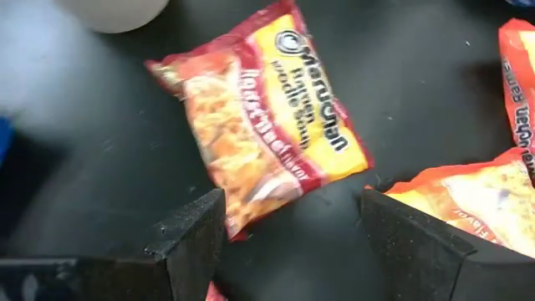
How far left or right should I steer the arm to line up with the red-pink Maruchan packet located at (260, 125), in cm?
Left: 1.6 cm.
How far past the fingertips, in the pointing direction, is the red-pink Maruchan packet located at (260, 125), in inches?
2.8 in.
